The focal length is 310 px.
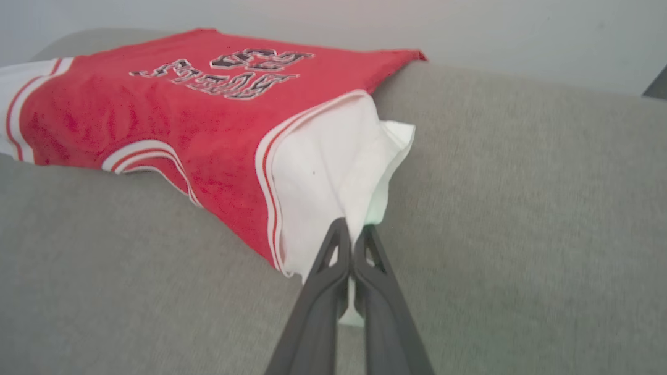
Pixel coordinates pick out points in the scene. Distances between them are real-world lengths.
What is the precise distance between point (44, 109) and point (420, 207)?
355mm

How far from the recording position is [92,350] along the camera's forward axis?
0.730 feet

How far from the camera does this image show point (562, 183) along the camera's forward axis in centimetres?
23.7

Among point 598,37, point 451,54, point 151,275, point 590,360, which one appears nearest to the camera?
point 590,360

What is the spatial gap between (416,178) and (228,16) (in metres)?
0.485

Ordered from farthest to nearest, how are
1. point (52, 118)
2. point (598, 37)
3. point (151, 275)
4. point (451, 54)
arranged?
point (451, 54) > point (598, 37) > point (52, 118) > point (151, 275)

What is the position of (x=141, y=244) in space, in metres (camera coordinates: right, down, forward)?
(-0.156, 0.046, 0.255)

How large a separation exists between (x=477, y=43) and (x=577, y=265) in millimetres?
343

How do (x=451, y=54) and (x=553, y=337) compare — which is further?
(x=451, y=54)

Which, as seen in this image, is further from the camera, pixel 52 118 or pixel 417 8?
pixel 417 8

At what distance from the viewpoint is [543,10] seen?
35.2 centimetres

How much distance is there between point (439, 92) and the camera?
12.04 inches

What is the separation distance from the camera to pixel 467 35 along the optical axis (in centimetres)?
41.7

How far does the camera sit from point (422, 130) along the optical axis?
279 mm

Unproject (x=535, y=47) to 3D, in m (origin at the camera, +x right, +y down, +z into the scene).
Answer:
(0.279, -0.193, 0.397)

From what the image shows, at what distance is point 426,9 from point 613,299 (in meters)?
0.391

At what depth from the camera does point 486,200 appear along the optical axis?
0.774ft

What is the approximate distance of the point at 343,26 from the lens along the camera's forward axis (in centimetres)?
47.4

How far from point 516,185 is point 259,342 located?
22.5 cm

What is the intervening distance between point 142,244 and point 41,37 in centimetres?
95.1

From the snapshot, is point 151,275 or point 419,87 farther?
point 419,87

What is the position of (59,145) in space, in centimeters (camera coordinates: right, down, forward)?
(-27.0, -4.1, 30.2)

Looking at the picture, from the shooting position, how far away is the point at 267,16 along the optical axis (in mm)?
510
